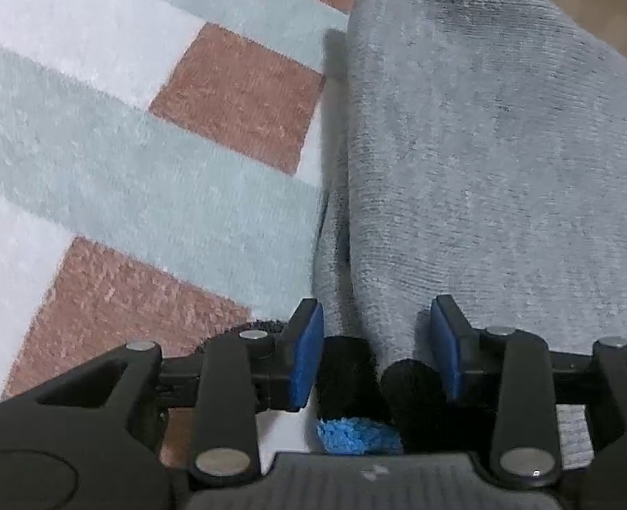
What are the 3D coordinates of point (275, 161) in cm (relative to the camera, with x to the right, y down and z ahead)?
(-1.6, -3.9, 21.7)

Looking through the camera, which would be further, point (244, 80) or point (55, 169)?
point (244, 80)

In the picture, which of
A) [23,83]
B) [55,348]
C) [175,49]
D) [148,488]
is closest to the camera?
[148,488]

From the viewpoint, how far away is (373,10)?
19.5 cm

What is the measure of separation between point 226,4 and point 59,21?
0.091m

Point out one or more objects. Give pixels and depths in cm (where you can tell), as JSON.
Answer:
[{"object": "checked rug", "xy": [41, 124], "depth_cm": 17.6}, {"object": "grey knit garment", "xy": [534, 151]}]

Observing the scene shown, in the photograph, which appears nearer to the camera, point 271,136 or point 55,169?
point 55,169

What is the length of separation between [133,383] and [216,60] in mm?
182

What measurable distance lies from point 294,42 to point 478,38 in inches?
3.90

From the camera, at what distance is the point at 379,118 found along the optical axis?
18.2 centimetres

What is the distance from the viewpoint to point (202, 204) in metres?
0.194

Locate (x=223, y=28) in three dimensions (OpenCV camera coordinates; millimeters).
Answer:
(-48, -112, 242)

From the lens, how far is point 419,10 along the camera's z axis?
201 millimetres

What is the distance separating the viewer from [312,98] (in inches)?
9.52

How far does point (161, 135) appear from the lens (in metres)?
0.199

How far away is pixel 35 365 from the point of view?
0.466 ft

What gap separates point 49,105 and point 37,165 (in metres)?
0.028

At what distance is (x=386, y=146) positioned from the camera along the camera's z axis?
0.179 m
